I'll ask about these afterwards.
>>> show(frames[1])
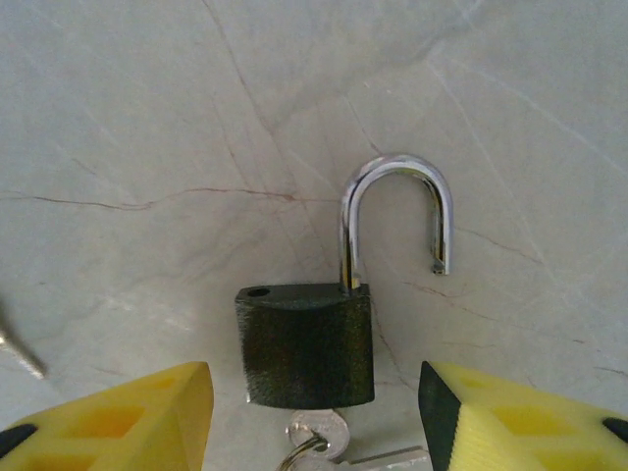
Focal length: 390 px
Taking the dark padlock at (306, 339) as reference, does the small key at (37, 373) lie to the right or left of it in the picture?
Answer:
left
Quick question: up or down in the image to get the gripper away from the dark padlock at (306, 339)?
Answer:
down
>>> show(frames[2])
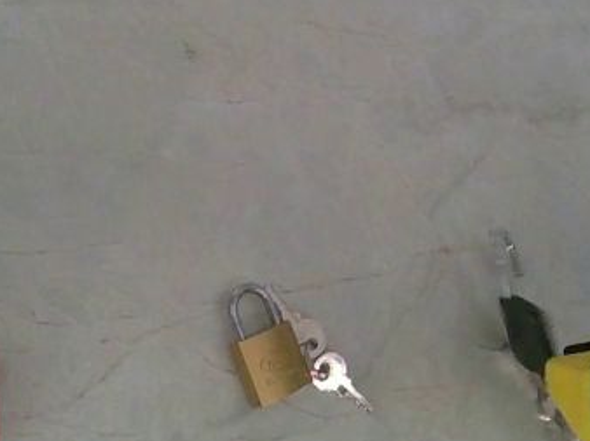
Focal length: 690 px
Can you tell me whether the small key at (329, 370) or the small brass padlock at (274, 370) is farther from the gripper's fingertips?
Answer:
small key
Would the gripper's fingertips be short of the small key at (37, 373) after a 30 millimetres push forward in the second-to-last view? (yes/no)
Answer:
No.
